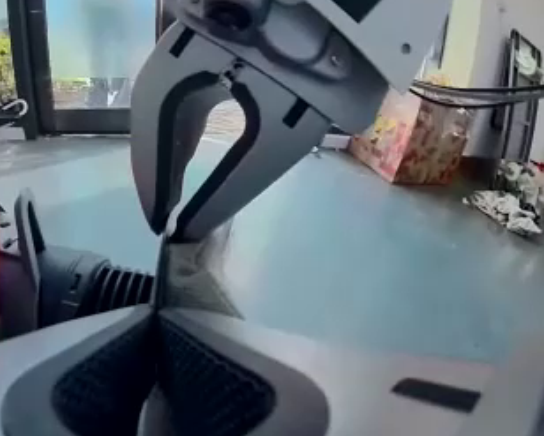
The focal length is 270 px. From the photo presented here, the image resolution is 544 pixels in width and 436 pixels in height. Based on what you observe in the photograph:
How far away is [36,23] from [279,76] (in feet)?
4.789

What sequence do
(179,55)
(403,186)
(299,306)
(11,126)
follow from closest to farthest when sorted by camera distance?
(179,55)
(299,306)
(11,126)
(403,186)

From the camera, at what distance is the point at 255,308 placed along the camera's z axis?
2.097 ft

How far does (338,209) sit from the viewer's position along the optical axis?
1.091 meters

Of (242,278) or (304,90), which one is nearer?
(304,90)

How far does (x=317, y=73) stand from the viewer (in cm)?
10.4

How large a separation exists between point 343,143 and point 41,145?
1693 mm

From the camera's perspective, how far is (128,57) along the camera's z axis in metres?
0.999

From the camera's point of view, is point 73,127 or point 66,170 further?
point 73,127

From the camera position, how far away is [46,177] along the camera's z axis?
73.7cm

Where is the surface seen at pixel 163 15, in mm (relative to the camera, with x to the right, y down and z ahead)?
(-415, -934, 952)

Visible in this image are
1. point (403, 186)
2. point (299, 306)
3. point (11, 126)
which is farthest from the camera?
point (403, 186)

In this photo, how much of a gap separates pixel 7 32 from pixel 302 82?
1.566 metres

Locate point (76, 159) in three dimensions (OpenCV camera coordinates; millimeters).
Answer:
(-787, -238, 883)

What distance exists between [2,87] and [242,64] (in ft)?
5.291

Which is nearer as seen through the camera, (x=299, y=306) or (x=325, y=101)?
(x=325, y=101)

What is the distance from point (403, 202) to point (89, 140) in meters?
1.509

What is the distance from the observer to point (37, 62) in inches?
31.80

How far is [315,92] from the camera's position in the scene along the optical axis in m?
0.109

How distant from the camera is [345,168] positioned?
144.7cm

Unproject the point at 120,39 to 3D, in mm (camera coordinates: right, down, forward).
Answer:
(-632, -843, 938)

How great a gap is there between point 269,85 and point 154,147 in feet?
0.203

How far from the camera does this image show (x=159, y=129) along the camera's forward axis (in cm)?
11.7
